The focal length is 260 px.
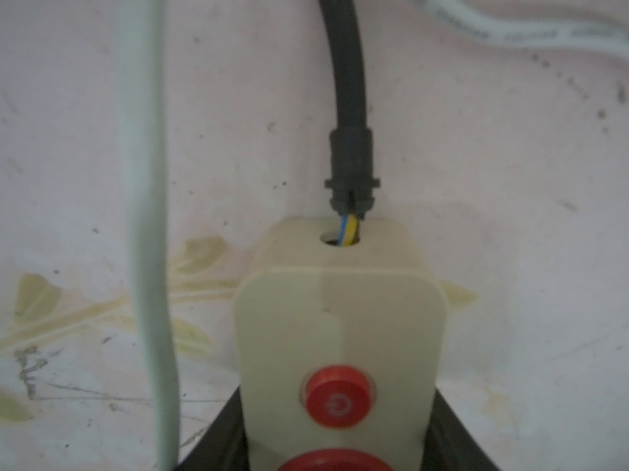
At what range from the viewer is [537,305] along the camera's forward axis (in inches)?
3.44

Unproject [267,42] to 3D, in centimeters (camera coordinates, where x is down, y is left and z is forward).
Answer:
(-4.6, 1.2, 6.7)

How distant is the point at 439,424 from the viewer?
6.5cm

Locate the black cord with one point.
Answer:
(346, 102)

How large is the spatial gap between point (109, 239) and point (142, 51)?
0.174 ft

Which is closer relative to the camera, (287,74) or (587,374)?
(287,74)

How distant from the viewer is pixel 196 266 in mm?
91

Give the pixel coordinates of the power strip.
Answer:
(341, 326)

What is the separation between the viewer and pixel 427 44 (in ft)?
0.212

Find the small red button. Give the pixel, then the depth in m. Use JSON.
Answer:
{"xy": [337, 397], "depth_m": 0.065}

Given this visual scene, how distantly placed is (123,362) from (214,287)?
4.9 cm

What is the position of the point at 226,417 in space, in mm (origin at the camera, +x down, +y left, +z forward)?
(44, 23, 72)

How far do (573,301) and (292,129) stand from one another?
11.0 centimetres

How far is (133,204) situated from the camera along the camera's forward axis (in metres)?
0.084

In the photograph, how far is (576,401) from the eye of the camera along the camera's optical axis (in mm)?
101

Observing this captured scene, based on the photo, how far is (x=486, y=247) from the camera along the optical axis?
0.082m

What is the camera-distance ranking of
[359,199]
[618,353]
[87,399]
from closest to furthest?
1. [359,199]
2. [618,353]
3. [87,399]

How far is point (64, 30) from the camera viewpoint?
2.66 inches
